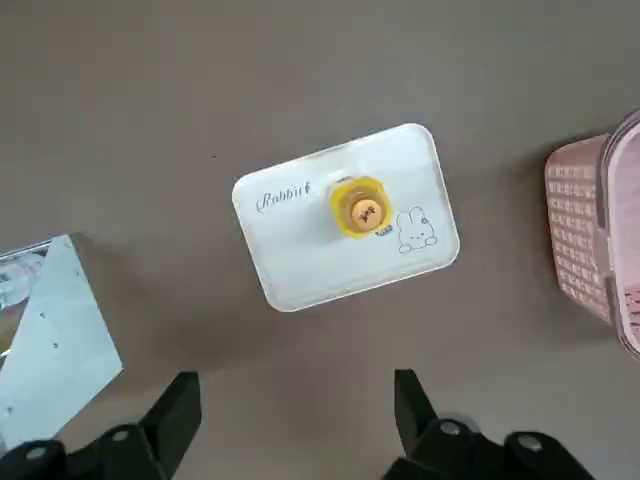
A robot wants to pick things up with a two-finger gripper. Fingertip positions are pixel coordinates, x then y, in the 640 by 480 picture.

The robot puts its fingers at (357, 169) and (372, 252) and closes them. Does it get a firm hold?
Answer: Yes

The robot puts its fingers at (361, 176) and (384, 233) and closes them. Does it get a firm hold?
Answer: Yes

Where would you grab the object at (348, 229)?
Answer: [[342, 177], [383, 240]]

